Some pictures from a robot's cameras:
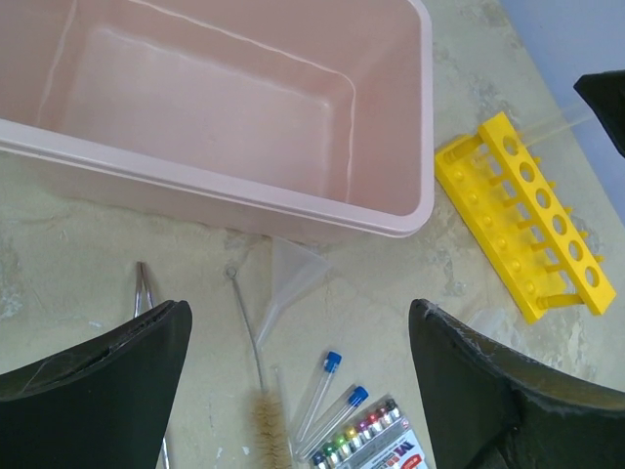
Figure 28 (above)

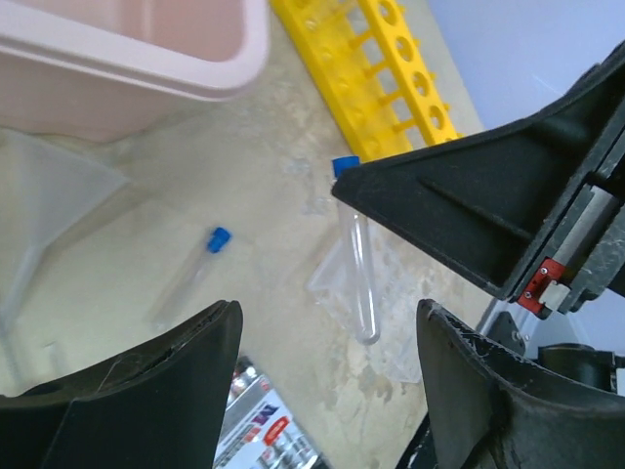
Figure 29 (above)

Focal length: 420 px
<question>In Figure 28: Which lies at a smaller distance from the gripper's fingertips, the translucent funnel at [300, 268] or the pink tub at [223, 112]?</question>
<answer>the translucent funnel</answer>
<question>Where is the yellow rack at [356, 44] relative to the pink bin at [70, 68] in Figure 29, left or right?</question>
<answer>right</answer>
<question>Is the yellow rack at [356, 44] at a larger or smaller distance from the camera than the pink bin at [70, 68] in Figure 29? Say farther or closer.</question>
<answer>farther</answer>
